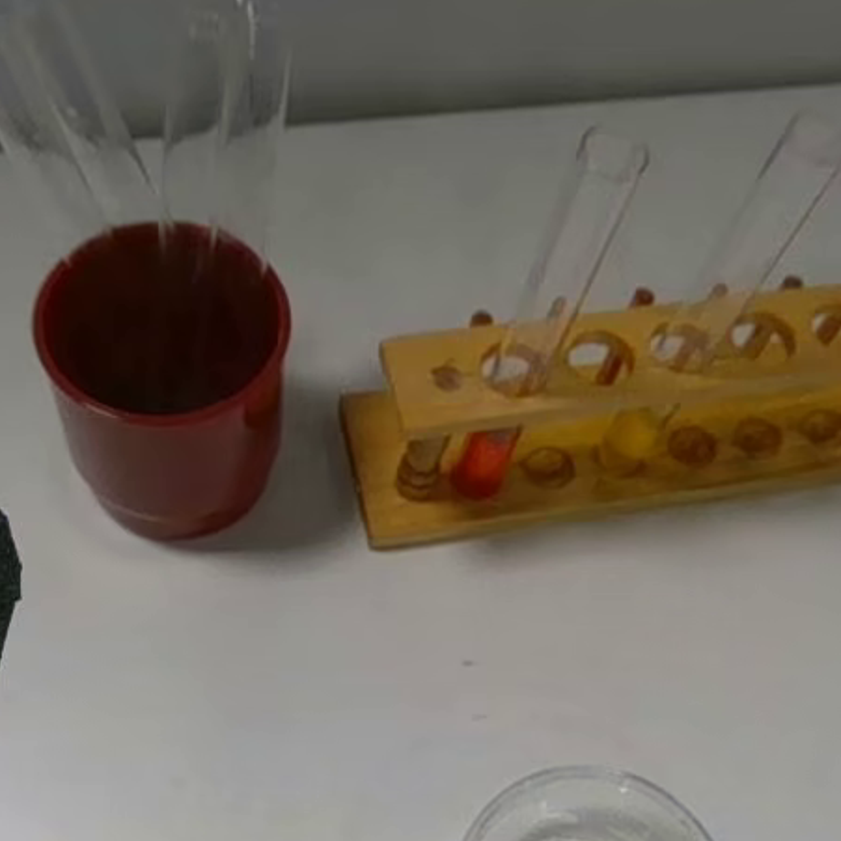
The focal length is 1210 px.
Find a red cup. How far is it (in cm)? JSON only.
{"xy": [161, 332], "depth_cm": 42.5}
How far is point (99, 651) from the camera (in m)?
0.431
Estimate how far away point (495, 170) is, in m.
0.546
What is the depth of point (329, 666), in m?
0.435
